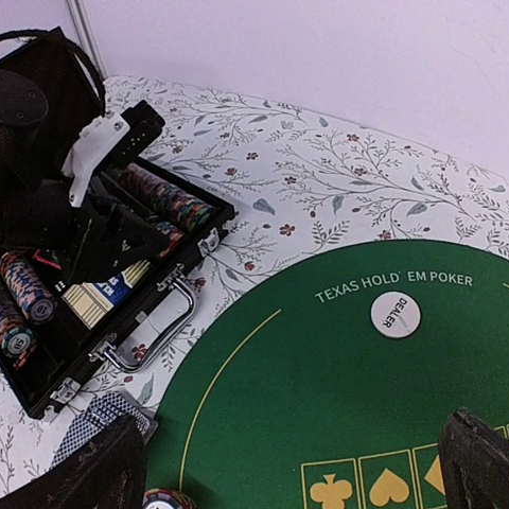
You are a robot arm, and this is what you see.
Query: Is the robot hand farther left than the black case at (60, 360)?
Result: No
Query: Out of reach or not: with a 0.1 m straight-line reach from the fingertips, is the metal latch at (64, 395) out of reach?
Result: Yes
